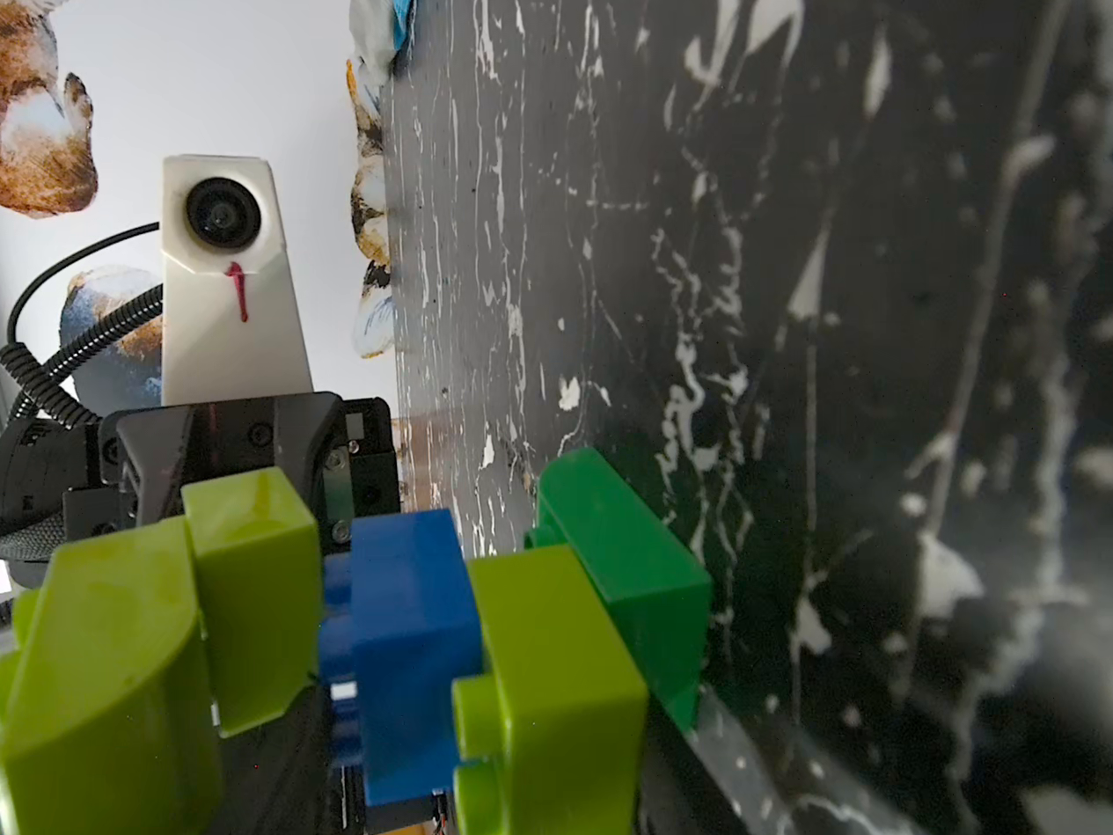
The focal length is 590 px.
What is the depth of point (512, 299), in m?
0.178
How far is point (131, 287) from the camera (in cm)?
61.2
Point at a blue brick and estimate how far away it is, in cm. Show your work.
Position in the image: (398, 635)
Opposite edges: (322, 668), (482, 645)
Apparent size = sqrt((482 - 322)^2 + (668 - 645)^2) = 162 px
True size: about 2.2 cm
Depth = focal length * true size / apparent size = 590 * 2.2 / 162 = 8.0 cm
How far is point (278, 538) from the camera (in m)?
0.087
